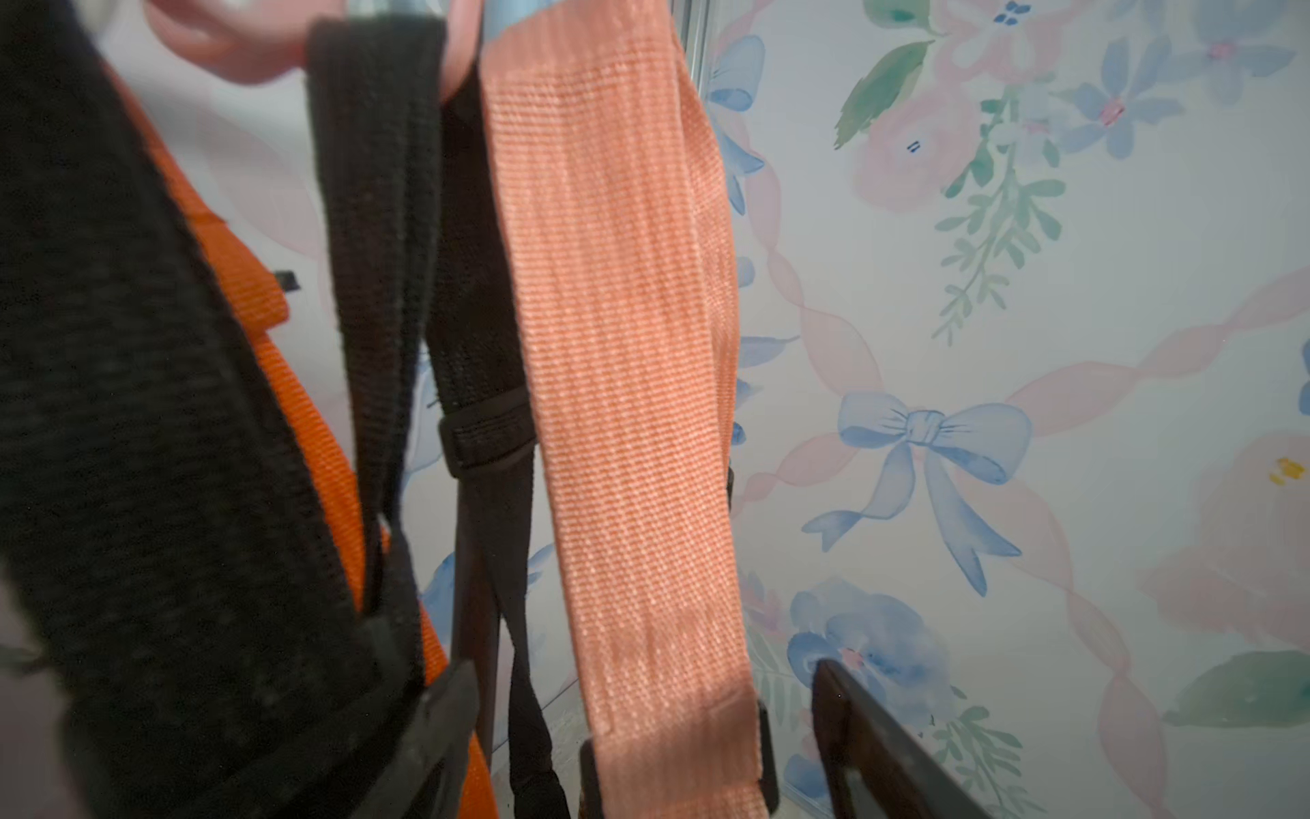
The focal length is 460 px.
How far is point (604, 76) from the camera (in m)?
0.092
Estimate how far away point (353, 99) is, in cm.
7.4
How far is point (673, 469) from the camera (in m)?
0.096
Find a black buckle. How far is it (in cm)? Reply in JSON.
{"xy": [479, 411], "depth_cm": 12.2}
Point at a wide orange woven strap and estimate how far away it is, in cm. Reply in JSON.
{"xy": [607, 172], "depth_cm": 9.2}
